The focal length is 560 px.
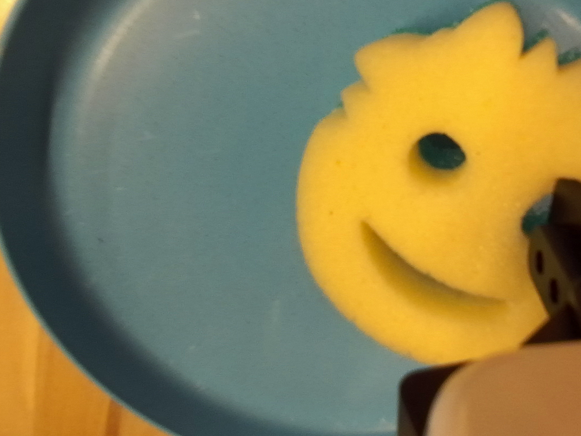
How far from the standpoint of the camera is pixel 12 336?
0.27 meters

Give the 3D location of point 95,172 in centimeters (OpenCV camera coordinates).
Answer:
(-7.2, -1.7, 22.1)

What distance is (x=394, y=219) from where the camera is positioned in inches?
6.11

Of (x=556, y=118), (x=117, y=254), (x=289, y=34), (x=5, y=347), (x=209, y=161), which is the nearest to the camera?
(x=556, y=118)

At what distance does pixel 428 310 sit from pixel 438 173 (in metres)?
0.04

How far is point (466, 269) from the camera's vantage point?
0.15 m

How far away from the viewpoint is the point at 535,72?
5.30 inches

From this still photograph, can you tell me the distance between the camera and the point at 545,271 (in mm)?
133

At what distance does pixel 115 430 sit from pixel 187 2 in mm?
214

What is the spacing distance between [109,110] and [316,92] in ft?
0.24

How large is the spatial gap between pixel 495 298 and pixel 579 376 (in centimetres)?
9.3

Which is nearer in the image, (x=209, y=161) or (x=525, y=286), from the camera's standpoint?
(x=525, y=286)

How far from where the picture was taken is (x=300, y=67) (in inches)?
7.57

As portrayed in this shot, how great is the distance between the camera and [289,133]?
205mm

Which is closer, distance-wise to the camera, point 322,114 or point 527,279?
point 527,279

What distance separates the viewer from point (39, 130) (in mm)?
209

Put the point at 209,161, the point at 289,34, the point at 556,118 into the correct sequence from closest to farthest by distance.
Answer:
the point at 556,118 < the point at 289,34 < the point at 209,161

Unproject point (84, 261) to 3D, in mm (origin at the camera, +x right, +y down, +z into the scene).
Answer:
(-83, 18, 241)

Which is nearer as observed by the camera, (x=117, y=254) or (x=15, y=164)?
(x=15, y=164)

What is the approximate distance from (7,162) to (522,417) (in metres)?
0.19

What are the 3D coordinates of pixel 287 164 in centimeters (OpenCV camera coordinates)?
(-0.1, -2.0, 21.0)

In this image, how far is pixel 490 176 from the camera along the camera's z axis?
0.475 ft

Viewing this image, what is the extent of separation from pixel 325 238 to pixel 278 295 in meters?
0.08
